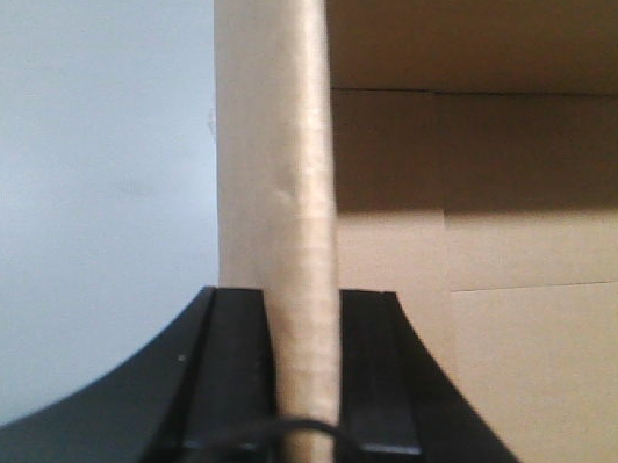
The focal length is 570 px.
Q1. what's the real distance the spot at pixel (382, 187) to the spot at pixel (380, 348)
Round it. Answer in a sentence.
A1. Going straight from the spot at pixel (382, 187) to the spot at pixel (380, 348) covers 0.26 meters.

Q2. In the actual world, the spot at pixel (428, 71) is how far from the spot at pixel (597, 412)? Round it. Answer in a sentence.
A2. The distance from the spot at pixel (428, 71) to the spot at pixel (597, 412) is 0.23 meters.

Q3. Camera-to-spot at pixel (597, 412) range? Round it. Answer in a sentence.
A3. The estimated depth of the spot at pixel (597, 412) from the camera is 0.36 meters.

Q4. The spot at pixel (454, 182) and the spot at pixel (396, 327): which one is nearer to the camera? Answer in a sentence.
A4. Between the spot at pixel (454, 182) and the spot at pixel (396, 327), the one closer to the camera is the spot at pixel (396, 327).

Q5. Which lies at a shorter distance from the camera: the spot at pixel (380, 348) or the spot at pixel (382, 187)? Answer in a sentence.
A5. In the depth comparison of the spot at pixel (380, 348) and the spot at pixel (382, 187), the closer one is the spot at pixel (380, 348).

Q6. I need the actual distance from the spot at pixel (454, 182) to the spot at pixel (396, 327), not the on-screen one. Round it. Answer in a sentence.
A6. The spot at pixel (454, 182) and the spot at pixel (396, 327) sit about 0.28 meters from each other.

